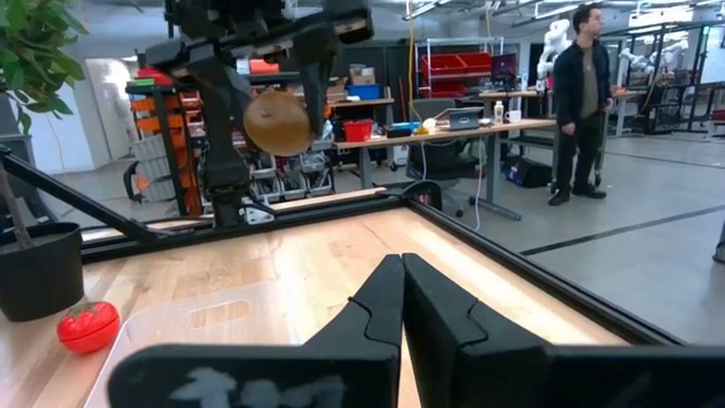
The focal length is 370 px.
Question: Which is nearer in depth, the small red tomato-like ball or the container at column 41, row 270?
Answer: small red tomato-like ball

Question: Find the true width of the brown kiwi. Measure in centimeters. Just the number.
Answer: 5.1

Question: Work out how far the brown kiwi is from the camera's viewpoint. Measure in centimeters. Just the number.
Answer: 29.4

